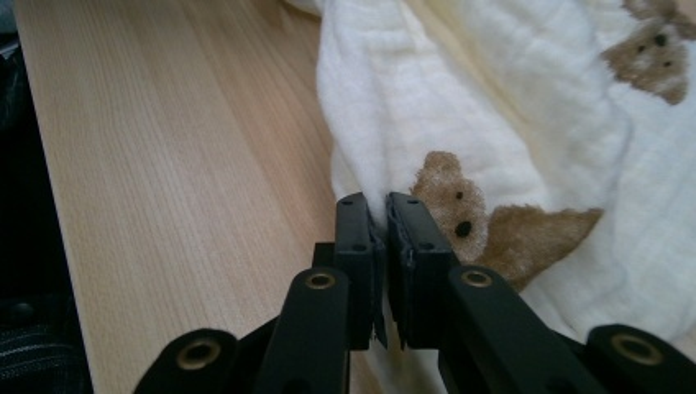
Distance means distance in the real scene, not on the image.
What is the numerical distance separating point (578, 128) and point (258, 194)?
4.54 inches

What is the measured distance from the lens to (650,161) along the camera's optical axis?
0.408 ft

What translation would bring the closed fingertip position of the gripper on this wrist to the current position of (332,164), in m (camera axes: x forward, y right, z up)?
(0.023, -0.015, 0.019)

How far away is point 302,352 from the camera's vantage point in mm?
51

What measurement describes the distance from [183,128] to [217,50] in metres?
0.045

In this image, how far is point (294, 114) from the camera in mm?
152

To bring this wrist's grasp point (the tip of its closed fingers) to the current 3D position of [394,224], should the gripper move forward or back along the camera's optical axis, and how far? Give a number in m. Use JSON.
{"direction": "back", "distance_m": 0.026}

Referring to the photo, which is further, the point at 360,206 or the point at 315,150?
the point at 315,150

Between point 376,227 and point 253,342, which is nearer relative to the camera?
point 253,342

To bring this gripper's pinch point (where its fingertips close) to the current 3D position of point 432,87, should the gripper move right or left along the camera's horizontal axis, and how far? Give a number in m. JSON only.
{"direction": "right", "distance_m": 0.023}

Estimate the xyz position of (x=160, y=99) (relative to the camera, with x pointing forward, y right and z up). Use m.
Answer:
(0.162, -0.085, 0.044)

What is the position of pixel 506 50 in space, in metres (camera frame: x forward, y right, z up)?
(0.135, 0.061, 0.056)

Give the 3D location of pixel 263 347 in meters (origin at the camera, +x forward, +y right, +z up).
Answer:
(0.062, -0.015, -0.026)

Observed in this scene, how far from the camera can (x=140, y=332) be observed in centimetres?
12.2

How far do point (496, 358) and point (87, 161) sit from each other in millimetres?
172

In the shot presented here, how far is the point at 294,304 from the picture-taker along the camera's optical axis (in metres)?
0.061

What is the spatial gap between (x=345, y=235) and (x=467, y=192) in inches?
1.97

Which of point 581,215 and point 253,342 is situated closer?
point 253,342

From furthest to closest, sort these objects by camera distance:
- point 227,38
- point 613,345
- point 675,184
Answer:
point 227,38
point 675,184
point 613,345

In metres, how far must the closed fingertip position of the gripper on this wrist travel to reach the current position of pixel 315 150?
0.046

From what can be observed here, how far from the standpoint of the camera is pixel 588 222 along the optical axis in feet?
0.340

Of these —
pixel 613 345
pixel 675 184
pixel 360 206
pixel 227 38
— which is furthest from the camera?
pixel 227 38

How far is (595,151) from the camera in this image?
4.45 inches

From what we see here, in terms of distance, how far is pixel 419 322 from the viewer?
74 millimetres

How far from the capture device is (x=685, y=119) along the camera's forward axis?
0.132 m

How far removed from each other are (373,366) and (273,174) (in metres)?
0.080
